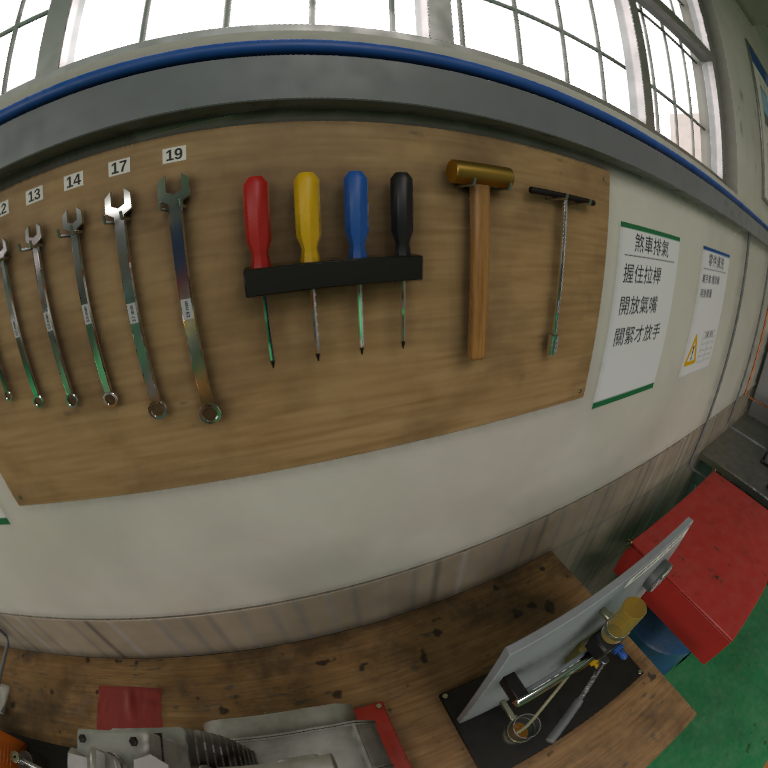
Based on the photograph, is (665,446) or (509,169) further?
(665,446)

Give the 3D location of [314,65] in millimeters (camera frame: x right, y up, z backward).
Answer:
(-76, 350, -284)

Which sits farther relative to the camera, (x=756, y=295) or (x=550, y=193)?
(x=756, y=295)

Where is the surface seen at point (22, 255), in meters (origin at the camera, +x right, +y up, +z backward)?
(-0.438, 0.156, -0.260)

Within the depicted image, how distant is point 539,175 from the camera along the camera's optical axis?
45.0cm

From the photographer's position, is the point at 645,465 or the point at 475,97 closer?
the point at 475,97

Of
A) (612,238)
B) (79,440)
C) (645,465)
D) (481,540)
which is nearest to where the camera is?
(79,440)

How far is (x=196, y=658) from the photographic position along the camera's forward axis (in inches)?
24.88

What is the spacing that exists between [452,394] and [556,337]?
0.20 metres

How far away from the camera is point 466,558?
30.96 inches

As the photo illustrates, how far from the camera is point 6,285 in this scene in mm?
256

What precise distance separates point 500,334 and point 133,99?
1.927 ft

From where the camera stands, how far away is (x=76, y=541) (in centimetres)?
43.8

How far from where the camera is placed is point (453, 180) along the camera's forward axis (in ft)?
1.29

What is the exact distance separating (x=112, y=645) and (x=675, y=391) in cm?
177.2

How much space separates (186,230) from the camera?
0.34m

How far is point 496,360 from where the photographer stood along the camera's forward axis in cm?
55.7

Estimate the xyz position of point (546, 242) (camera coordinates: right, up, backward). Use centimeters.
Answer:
(25.6, 22.3, -50.1)

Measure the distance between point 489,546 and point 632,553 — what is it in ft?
1.71

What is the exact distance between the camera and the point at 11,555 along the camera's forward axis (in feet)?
1.27

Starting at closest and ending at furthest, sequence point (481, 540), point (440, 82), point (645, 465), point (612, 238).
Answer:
point (440, 82), point (612, 238), point (481, 540), point (645, 465)

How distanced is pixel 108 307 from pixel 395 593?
799 mm

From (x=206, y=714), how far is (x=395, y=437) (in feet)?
2.57
